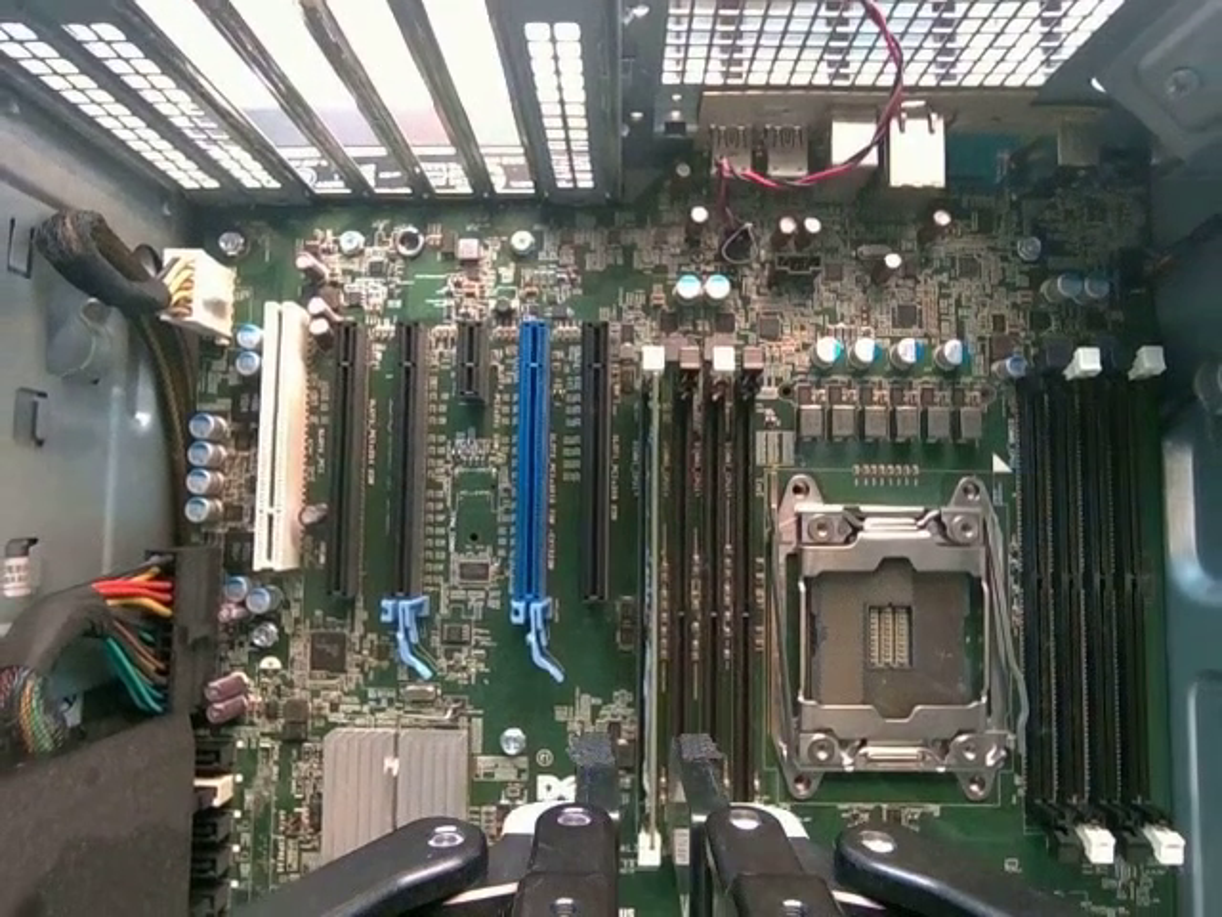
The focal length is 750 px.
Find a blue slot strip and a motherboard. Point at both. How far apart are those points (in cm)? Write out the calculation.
Blue slot strip: pixel (527, 602), depth ≈ 23.8 cm
Motherboard: pixel (778, 476), depth ≈ 25.0 cm
Difference across the image ≈ 9.1 cm
Depth difference = 25.0 − 23.8 = 1.2 cm
Total distance = √(difference across the image² + depth difference²) = √(9.1² + 1.2²) = 9.2 cm
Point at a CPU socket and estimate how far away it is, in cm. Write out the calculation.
Location: (892, 660)
Opposite edges: (891, 769), (894, 506)
Size in pixels = √((894 − 891)² + (769 − 506)²) = 263 px
Physical size ≈ 8.4 cm
Depth = focal length × physical size ÷ size in pixels = 750 × 8.4 ÷ 263 = 24.0 cm
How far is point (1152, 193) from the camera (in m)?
0.253
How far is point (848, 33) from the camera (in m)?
0.196
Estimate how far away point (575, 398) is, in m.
0.253
